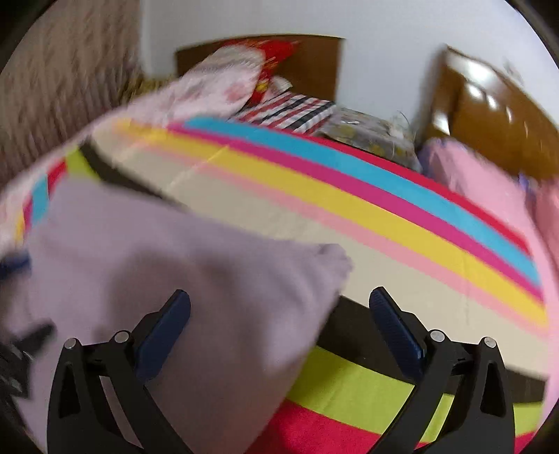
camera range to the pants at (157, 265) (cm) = 12.8
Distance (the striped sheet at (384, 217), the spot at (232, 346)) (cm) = 20.6
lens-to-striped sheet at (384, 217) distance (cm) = 22.5
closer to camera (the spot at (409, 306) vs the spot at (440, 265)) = spot at (409, 306)
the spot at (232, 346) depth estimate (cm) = 9.8
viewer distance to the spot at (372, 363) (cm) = 12.1
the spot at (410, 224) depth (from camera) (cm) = 22.0
